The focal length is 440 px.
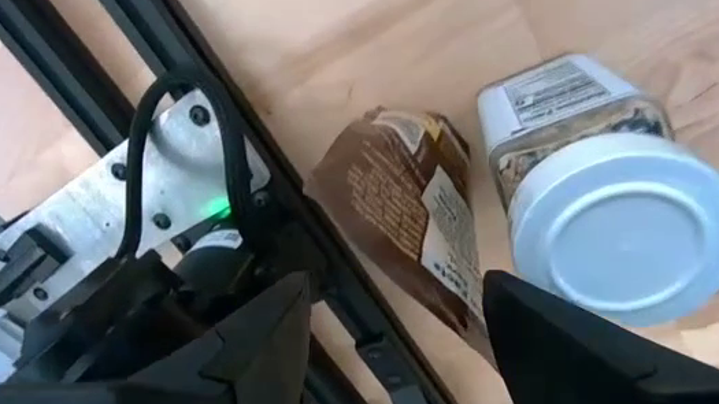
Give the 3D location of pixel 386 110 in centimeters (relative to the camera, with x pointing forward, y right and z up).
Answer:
(19.7, 1.2, 4.0)

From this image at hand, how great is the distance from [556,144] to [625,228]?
0.027 m

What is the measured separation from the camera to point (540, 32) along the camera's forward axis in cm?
17.4

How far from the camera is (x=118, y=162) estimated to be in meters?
0.199

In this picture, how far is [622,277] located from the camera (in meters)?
0.097

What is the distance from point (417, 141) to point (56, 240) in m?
0.197

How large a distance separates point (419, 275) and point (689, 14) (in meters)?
0.147

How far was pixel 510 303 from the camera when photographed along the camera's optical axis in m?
0.088

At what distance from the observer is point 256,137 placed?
7.87 inches

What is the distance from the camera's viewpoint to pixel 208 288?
14.6 cm

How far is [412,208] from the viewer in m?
0.120

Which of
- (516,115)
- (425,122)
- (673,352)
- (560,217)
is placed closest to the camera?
(673,352)

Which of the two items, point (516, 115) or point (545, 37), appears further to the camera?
point (545, 37)

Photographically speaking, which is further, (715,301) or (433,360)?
(433,360)

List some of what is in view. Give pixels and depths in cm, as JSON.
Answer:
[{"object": "white-lidded jar", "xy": [621, 219], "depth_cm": 9.2}, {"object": "sachet", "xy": [415, 212], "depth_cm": 11.9}]

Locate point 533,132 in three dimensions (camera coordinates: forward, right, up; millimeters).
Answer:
(117, 45, 18)

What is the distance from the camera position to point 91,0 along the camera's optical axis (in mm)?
197

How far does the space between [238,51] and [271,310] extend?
15.1cm
